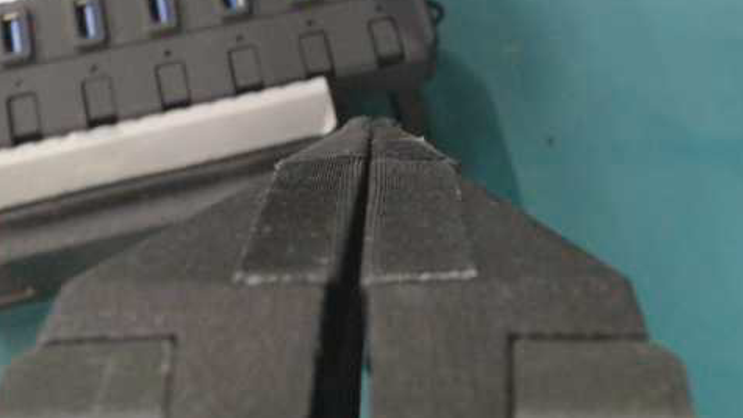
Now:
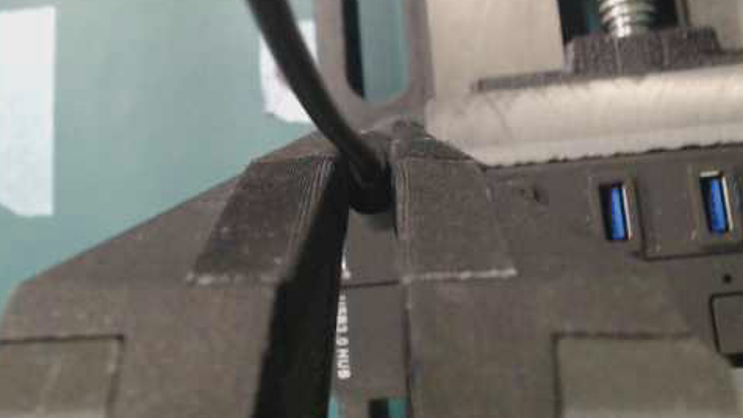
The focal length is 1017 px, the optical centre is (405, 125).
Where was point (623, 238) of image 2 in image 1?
[91, 37]
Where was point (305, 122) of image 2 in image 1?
out of view
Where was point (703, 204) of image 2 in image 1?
[150, 7]
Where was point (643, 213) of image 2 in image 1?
[108, 18]
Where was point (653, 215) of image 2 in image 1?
[115, 18]
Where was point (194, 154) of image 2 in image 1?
out of view
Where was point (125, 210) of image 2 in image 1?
out of view
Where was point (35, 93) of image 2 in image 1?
out of view
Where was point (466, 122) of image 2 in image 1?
out of view
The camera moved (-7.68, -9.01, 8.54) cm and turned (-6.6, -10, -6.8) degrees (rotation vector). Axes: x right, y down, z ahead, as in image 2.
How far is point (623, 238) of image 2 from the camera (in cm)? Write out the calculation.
In image 1: (91, 37)
Lens distortion: small
With the camera's turn undone = (91, 37) rotated by (6.6, 10, 6.8) degrees = (292, -103)
Parallax in y = -103 − 238 = -341 px
Pixels from centre = -103 − 125 = -228 px
Depth = (focal length × move down − pixels from centre × move ahead) ÷ parallax = (1017 × (-9.01) − (-228) × 8.54) ÷ (-341) = (-9163.17 − (-1947.12)) ÷ (-341) = -7216.05 ÷ (-341) = 21.2 cm
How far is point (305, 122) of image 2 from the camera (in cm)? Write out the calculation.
In image 1: out of view, so can't triangulate
Depth by eye ≈ 28.3 cm
